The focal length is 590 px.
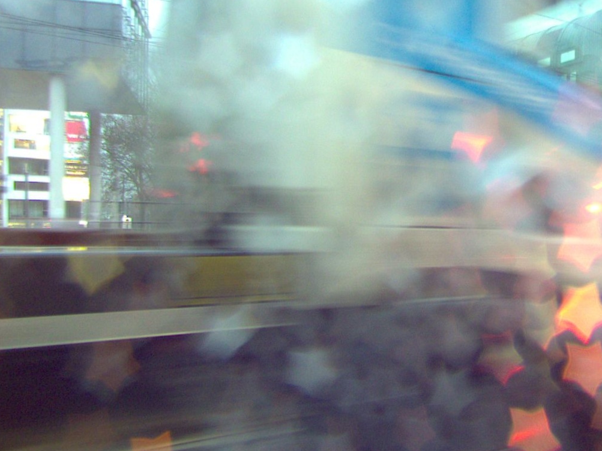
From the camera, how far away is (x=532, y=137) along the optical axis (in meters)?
1.73

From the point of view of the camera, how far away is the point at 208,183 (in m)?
2.15

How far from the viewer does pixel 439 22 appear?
1563 mm

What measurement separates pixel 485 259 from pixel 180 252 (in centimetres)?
92

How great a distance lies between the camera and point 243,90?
1717mm

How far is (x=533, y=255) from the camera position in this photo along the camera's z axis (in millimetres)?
1759

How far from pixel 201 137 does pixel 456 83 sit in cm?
98

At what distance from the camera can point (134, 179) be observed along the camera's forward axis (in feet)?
8.86

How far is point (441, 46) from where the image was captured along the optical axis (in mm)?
1472

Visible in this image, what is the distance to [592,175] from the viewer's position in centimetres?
190

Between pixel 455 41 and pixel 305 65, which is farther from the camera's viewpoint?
pixel 455 41

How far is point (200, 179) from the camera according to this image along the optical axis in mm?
2120

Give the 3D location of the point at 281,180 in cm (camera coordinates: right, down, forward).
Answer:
(-5, -10, 142)

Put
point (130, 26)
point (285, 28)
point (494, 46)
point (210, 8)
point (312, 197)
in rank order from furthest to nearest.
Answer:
point (130, 26)
point (210, 8)
point (494, 46)
point (285, 28)
point (312, 197)

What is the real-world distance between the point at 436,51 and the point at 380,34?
0.18 metres

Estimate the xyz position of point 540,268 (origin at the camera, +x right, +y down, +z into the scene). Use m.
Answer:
(0.74, 0.13, 1.76)

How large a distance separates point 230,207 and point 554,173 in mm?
1024

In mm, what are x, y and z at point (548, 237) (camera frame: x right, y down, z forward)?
(775, 36, 1782)

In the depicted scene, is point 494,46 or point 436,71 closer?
point 436,71

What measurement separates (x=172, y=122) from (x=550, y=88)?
129cm

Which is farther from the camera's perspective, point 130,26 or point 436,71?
point 130,26

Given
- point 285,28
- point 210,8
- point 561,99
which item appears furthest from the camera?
point 210,8

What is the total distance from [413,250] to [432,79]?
0.45 m
